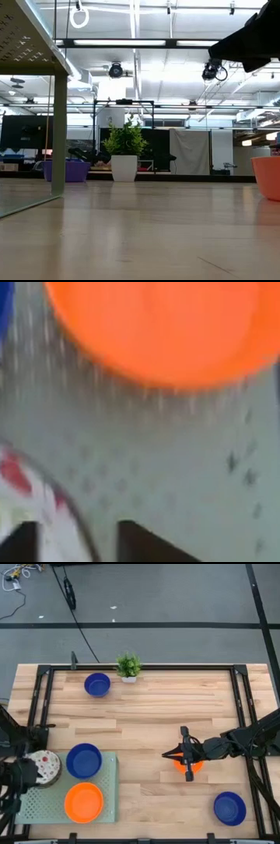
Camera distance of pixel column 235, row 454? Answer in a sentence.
Its depth is about 0.248 metres.

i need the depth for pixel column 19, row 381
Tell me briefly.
0.232 metres or so.

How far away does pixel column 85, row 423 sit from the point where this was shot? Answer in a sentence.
It's 0.235 metres away.

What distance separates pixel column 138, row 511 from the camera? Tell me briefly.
Approximately 0.231 metres.

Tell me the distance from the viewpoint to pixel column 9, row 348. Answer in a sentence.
I'd estimate 0.235 metres.

